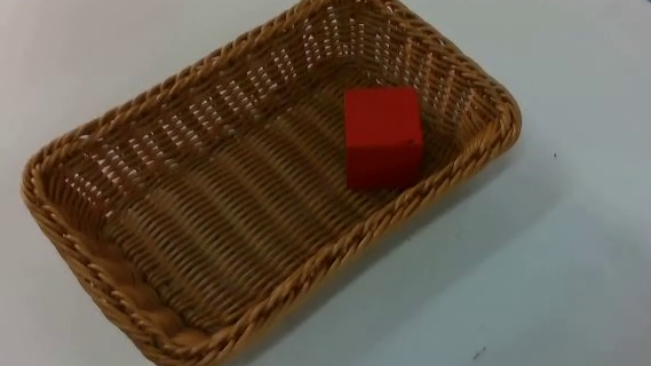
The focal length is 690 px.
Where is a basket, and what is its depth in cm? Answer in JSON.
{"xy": [322, 265], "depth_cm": 41.7}
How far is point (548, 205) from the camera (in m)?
0.506
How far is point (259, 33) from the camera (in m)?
0.497
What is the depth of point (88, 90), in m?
0.560
